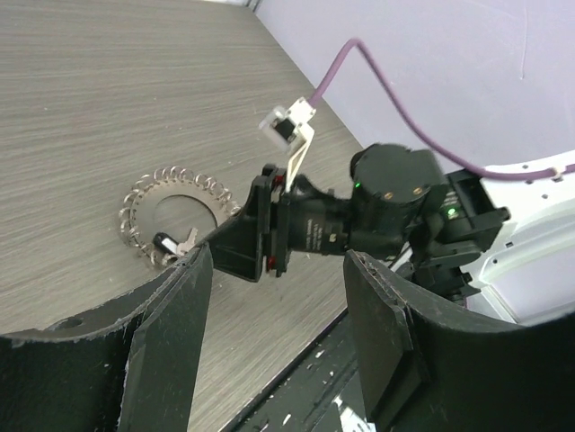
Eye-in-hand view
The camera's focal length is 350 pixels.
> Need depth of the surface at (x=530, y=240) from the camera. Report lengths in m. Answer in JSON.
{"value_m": 0.414}
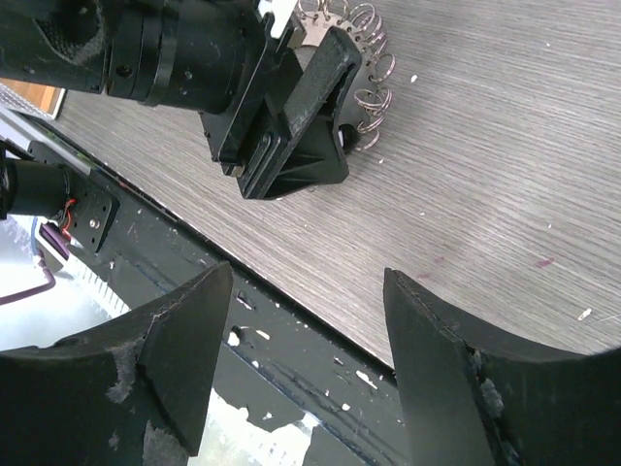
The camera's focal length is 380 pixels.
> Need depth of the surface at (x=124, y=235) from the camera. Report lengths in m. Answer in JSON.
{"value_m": 0.410}
